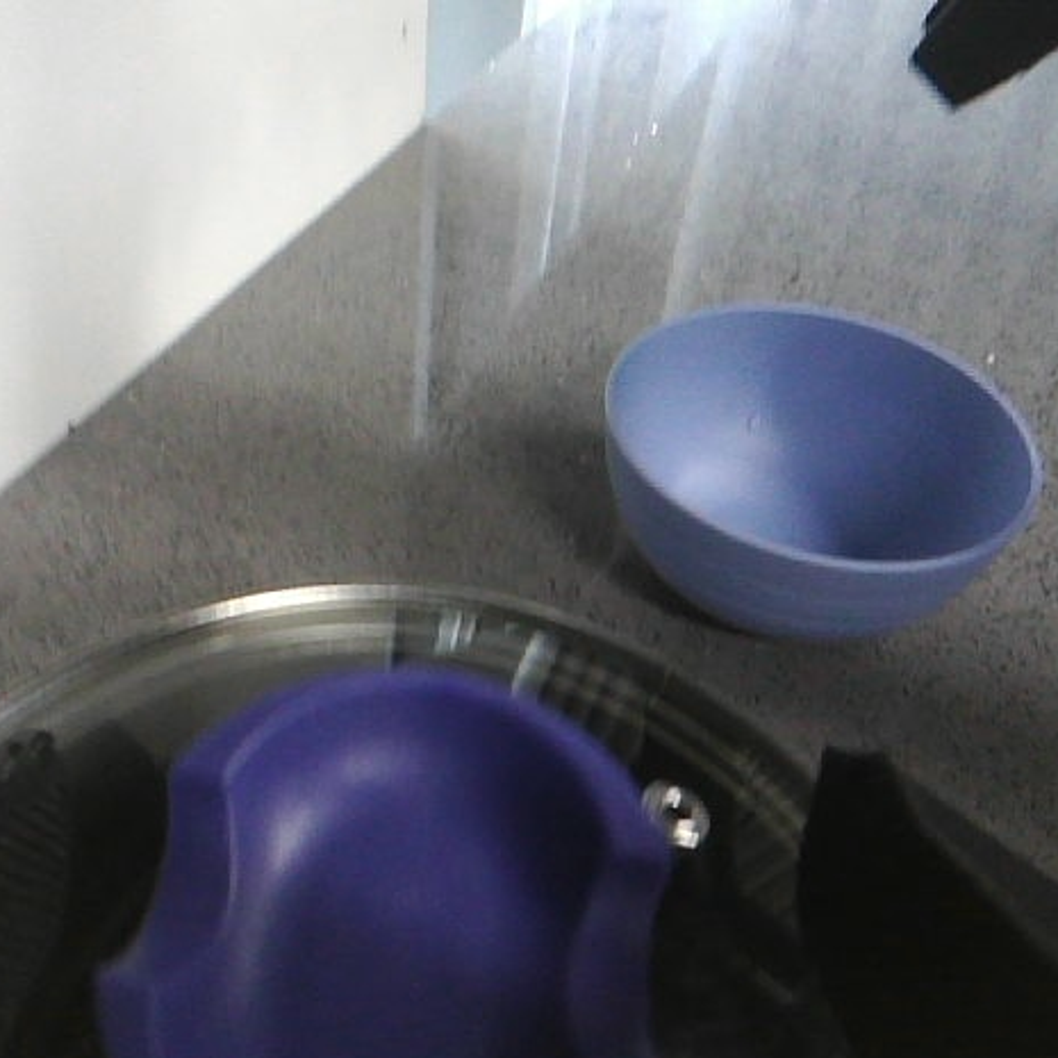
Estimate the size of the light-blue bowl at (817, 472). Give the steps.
Actual size ≈ 14.5 cm
Edges: (610, 472), (1040, 472)
Size in pixels = 1040 - 610 = 430 px
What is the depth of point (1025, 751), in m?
0.377
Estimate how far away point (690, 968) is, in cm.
16.0
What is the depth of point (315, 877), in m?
0.133
